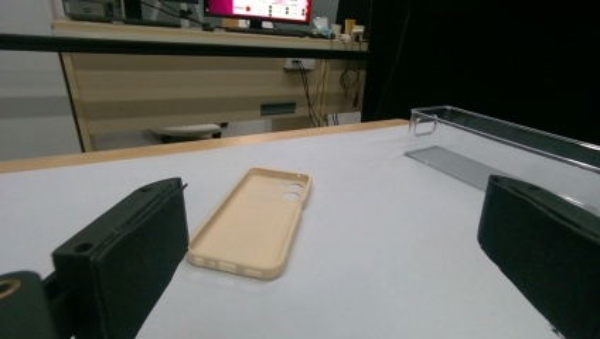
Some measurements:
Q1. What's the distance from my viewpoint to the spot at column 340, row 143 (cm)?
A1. 52 centimetres.

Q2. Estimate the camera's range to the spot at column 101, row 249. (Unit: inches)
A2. 2 inches.

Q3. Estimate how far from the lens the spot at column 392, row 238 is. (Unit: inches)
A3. 11 inches.

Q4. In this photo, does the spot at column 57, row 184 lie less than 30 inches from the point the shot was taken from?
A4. Yep.

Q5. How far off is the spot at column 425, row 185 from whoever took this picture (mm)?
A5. 398 millimetres.

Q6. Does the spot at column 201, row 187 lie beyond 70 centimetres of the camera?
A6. Nope.

